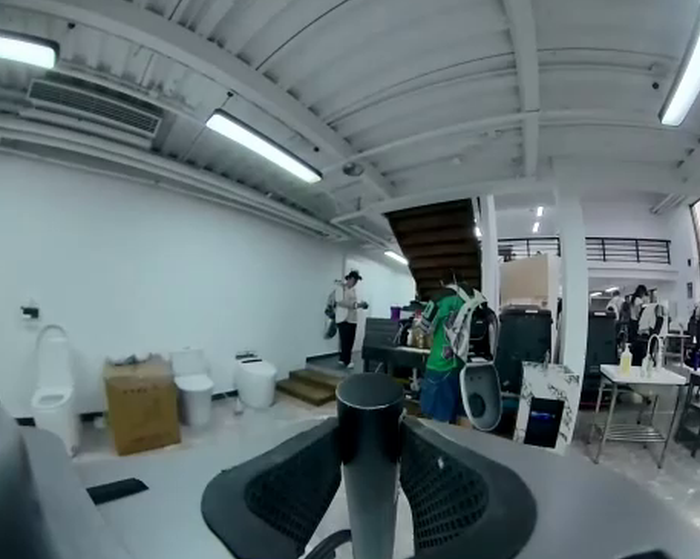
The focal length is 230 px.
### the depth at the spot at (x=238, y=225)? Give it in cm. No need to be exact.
306 cm

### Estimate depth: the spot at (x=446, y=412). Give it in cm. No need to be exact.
140 cm

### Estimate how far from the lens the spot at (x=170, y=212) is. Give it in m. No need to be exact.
2.35 m

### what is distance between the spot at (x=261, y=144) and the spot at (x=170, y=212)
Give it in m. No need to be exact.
1.49 m

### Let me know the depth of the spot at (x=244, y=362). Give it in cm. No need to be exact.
280 cm

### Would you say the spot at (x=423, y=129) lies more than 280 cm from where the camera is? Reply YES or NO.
NO

